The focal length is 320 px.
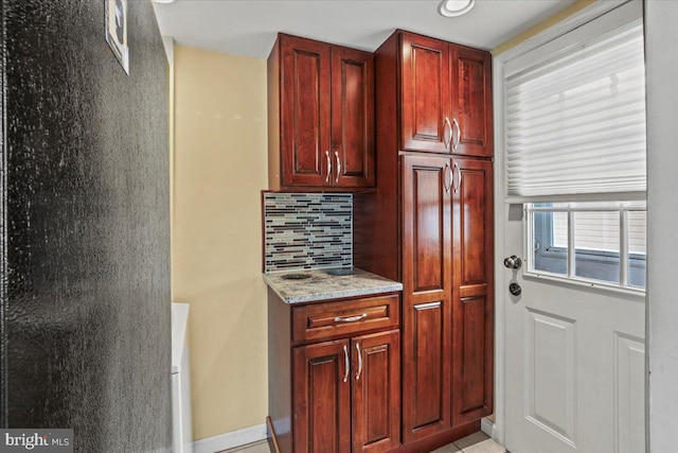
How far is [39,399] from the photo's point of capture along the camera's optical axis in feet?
0.89

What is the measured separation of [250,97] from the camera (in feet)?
6.84

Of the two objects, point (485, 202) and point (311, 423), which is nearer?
point (311, 423)

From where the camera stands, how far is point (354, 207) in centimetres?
234

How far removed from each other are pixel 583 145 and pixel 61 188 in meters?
1.95

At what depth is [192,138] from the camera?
76.7 inches

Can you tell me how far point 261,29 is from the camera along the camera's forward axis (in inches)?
69.1

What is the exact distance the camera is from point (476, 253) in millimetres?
1999

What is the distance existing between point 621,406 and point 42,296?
2019 millimetres

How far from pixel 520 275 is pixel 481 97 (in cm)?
112

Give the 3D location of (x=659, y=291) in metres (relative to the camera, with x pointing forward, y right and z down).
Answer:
(0.38, 0.38, 0.08)

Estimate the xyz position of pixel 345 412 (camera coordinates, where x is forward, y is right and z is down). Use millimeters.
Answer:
(1646, 36, 956)

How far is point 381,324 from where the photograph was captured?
1.75 metres

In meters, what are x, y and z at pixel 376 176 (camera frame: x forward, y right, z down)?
(2.01, 0.24, -0.31)

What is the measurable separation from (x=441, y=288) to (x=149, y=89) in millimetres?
1691

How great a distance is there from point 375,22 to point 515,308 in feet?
5.93

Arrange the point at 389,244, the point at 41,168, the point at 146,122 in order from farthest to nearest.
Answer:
the point at 389,244
the point at 146,122
the point at 41,168

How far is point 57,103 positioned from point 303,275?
182 centimetres

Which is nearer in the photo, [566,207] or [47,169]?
[47,169]

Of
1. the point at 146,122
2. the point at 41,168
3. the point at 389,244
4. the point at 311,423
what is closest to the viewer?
the point at 41,168

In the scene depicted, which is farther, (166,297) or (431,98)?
(431,98)

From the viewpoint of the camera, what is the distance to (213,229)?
2.01m

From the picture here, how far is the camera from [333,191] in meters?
2.04
